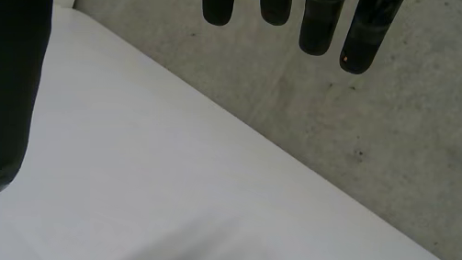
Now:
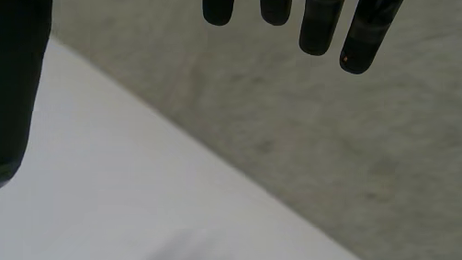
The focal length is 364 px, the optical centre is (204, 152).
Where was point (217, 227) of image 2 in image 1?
[325, 240]
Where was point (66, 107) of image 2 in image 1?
[166, 118]
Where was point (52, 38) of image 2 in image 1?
[137, 51]
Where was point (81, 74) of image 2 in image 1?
[170, 86]
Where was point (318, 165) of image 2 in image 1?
[418, 176]
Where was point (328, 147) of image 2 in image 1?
[430, 157]
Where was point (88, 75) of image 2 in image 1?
[176, 86]
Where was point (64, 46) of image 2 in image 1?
[149, 58]
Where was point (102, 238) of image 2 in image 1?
[229, 250]
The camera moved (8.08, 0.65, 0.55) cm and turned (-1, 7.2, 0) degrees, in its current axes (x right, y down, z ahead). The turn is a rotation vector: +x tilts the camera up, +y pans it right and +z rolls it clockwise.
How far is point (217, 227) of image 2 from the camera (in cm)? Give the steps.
Match in image 1: (325, 240)
Lens distortion: small
Corrected for the turn = (325, 240) rotated by (1, -7.2, 0) degrees = (276, 231)
Disparity in x = 276 - 217 = 59 px
Pixels from centre = 276 - 204 = 72 px
Depth = (focal length * move right - pixels from centre * move ahead) / disparity = (364 * 8.08 - 72 * 0.55) / 59 = (2941.12 - 39.6) / 59 = 2901.52 / 59 = 49.2 cm
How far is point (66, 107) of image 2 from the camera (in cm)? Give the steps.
Match in image 1: (166, 118)
Lens distortion: small
Corrected for the turn = (166, 118) rotated by (1, -7.2, 0) degrees = (119, 111)
Disparity in x = 119 - 66 = 53 px
Pixels from centre = 119 - 204 = -85 px
Depth = (focal length * move right - pixels from centre * move ahead) / disparity = (364 * 8.08 - (-85) * 0.55) / 53 = (2941.12 - (-46.75)) / 53 = 2987.87 / 53 = 56.4 cm
